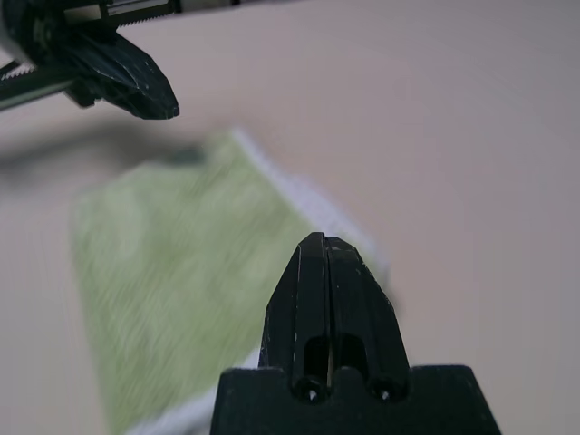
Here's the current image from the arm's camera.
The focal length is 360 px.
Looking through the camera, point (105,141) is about 304 mm away.
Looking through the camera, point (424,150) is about 310 mm away.
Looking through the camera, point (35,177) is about 268 mm away.
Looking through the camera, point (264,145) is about 305 mm away.
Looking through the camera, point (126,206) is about 243 mm away.
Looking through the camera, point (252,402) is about 61 mm away.
